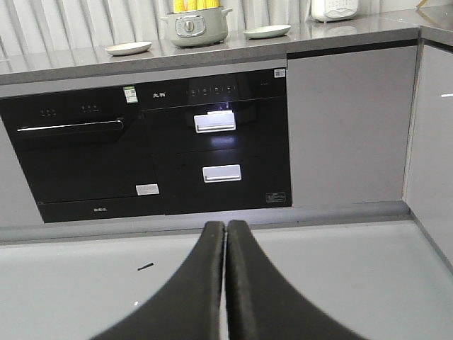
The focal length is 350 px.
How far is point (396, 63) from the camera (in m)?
1.26
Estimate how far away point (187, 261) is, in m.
0.09
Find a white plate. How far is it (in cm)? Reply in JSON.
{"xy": [271, 30], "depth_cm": 148.6}
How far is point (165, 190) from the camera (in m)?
1.57
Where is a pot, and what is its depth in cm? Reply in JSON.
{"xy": [199, 27], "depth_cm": 134.8}
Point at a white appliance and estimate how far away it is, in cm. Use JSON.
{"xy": [326, 10], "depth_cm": 158.4}
